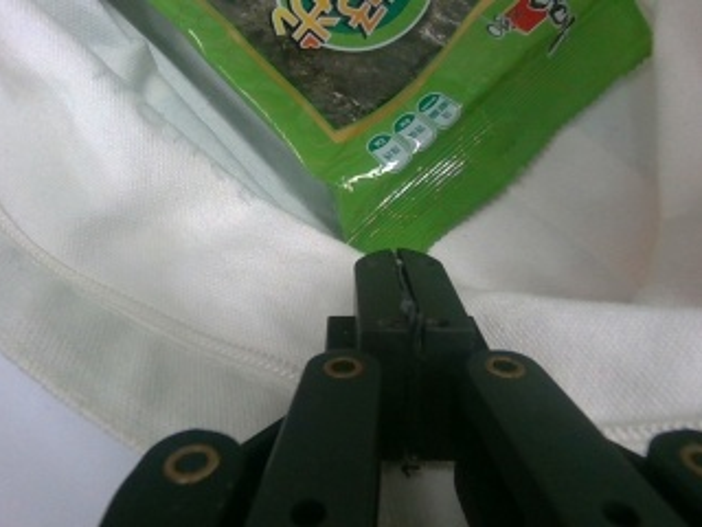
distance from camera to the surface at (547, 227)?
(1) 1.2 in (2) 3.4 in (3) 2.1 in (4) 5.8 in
(4) 5.8 in

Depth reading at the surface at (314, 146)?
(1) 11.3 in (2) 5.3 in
(2) 5.3 in

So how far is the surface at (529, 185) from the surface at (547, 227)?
0.6 in.

